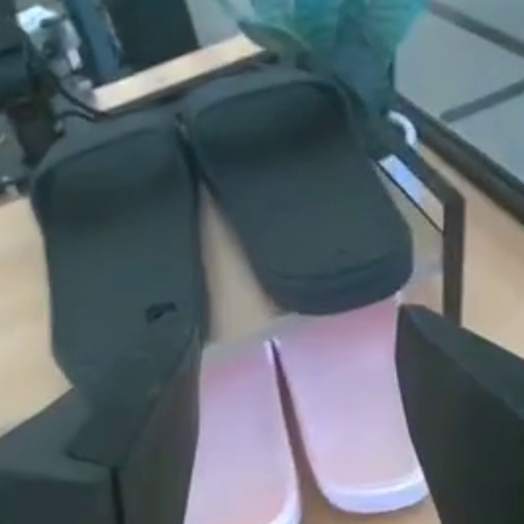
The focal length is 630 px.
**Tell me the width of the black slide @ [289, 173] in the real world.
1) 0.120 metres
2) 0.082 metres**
2) 0.082 metres

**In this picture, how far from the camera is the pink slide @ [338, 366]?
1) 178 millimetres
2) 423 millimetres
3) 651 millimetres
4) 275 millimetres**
2) 423 millimetres

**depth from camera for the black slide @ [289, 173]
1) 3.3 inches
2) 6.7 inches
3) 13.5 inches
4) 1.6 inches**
3) 13.5 inches

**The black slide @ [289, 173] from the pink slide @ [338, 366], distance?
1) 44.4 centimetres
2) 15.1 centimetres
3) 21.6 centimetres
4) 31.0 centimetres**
2) 15.1 centimetres

